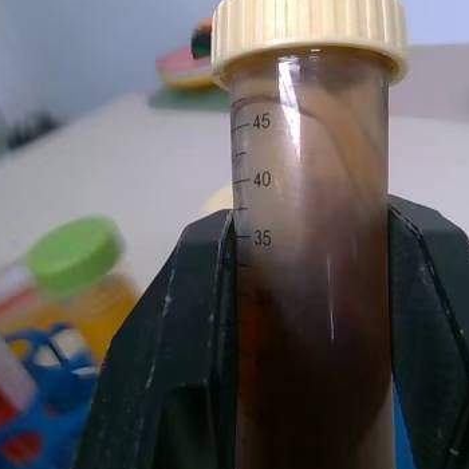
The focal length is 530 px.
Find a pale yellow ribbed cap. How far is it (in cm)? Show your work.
Location: (326, 8)
Edge pixels: (213, 22), (405, 29)
Span in the image = sqrt((405 - 213)**2 + (29 - 22)**2) = 192 px
Physical span ~ 3.2 cm
Depth = focal length * physical span / span in the image = 530 * 3.2 / 192 = 8.8 cm
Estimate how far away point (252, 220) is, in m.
0.087
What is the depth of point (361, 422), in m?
0.083
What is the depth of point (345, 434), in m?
0.082
